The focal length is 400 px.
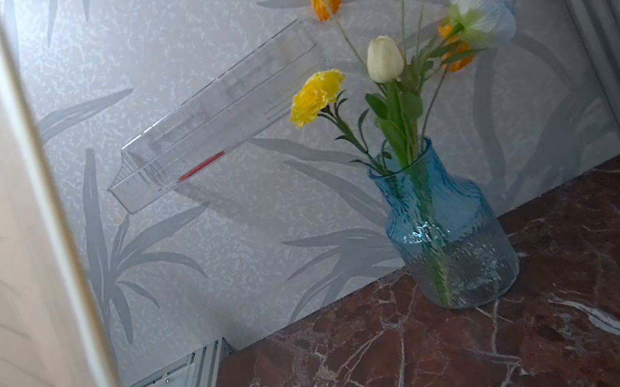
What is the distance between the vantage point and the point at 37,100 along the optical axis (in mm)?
605

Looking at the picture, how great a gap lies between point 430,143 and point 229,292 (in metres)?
0.45

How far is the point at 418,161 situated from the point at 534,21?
27.6 cm

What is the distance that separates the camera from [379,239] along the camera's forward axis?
2.467 ft

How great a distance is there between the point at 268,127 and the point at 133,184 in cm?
26.1

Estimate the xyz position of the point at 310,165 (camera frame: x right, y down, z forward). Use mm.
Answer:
(-7, -43, 695)

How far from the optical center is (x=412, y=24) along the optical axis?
0.63m

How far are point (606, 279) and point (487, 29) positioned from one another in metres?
0.29

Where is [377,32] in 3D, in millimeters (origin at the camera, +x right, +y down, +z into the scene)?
(89, -218, 626)

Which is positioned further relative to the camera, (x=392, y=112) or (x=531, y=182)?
(x=531, y=182)

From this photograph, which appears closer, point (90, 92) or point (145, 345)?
point (90, 92)

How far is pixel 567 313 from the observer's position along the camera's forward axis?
1.700ft

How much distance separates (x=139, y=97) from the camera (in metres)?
0.62

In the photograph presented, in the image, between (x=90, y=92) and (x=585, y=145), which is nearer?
(x=90, y=92)

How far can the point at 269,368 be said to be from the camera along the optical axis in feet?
2.21

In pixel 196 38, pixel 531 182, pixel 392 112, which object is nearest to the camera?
pixel 392 112

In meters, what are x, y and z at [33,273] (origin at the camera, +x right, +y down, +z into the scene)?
(-0.058, 0.016, 0.074)

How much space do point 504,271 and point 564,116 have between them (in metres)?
0.26

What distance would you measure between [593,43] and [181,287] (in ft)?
2.37

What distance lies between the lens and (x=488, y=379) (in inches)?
19.58

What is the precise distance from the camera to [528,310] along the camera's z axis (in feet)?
1.78

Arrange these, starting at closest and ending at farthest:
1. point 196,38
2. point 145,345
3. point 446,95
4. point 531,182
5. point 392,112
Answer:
point 392,112 < point 196,38 < point 446,95 < point 531,182 < point 145,345

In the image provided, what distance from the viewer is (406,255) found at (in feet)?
1.90
